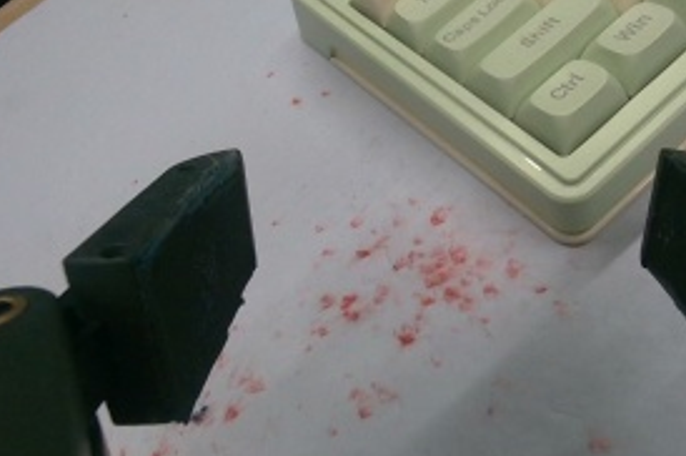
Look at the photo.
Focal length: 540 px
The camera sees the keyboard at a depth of 13.8 cm.
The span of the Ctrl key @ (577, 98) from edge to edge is 2.3 cm.
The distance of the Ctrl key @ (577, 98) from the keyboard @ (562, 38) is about 2.1 cm.
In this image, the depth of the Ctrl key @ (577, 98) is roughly 12.8 cm.
